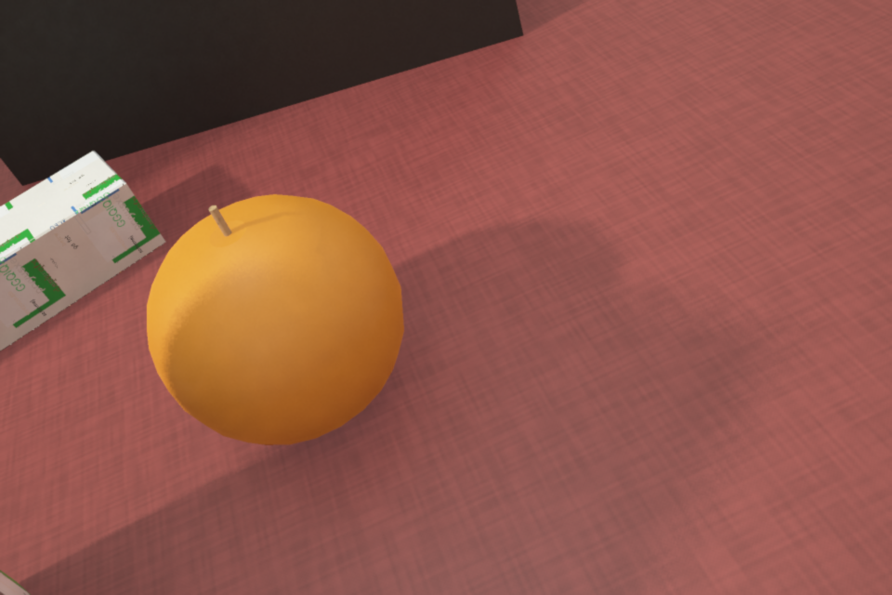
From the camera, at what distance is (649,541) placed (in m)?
0.227

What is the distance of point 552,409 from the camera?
26.7 centimetres

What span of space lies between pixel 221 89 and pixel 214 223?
0.714 feet

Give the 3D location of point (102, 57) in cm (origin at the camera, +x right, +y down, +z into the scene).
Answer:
(-17.9, -12.5, 42.9)

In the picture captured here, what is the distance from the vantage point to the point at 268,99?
0.454 metres

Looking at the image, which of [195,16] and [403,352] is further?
[195,16]

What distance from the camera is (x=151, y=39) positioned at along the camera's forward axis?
42.5 cm

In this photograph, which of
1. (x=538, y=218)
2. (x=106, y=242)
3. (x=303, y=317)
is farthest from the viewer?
(x=106, y=242)

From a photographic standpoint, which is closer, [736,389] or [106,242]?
[736,389]

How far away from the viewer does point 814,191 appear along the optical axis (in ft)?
0.997

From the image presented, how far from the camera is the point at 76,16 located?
41.3 cm

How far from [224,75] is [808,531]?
1.182 feet

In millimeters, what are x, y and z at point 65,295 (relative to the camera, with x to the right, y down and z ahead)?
(-174, -1, 376)

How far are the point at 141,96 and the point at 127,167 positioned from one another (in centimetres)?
4.1

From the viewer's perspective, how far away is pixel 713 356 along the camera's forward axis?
26.4cm

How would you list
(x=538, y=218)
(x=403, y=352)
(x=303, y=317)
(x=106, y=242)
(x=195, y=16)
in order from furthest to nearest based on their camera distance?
1. (x=195, y=16)
2. (x=106, y=242)
3. (x=538, y=218)
4. (x=403, y=352)
5. (x=303, y=317)

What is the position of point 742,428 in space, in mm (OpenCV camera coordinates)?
(88, 39, 244)

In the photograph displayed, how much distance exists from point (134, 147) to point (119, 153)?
1.0 centimetres

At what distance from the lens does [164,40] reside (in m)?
0.426

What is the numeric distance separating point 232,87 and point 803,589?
368 mm

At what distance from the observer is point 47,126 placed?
453 millimetres

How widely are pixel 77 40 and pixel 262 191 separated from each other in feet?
0.419

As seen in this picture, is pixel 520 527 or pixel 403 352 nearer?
pixel 520 527
